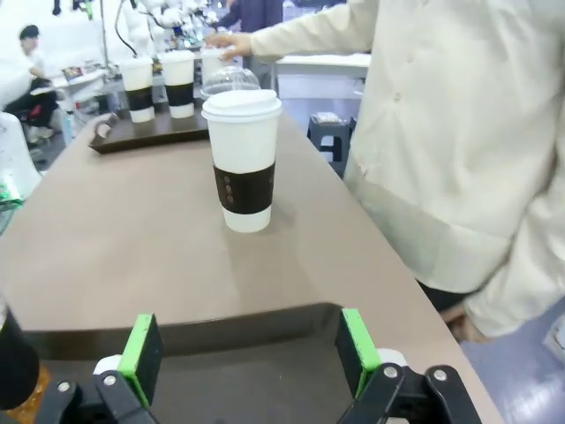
Q: Find the real distance, not the image one, between the spot at (312, 350) and the white cup at pixel (243, 159). Measure in cm. Number only.
A: 20.9
Q: Is the spot at (334, 180) more remote from the camera than the spot at (312, 350)? (yes/no)
A: Yes.
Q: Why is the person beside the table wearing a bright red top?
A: The person's top is actually cream or off-white, not bright red.
Q: Does the spot at (267, 12) lie farther from the camera than the spot at (347, 248)? (yes/no)
A: Yes.
Q: Find the distance between the white cup at pixel (243, 159) and the camera. Measure in cm. Number only.
A: 34.4
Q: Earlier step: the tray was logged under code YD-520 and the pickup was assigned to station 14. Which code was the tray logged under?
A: The tray was logged under code YD-520.
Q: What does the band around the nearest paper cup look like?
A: It is a dark brown sleeve with a few small, faint markings on it.
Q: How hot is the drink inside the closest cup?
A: I can't tell from the photo how hot it is, or even whether there is a drink inside.
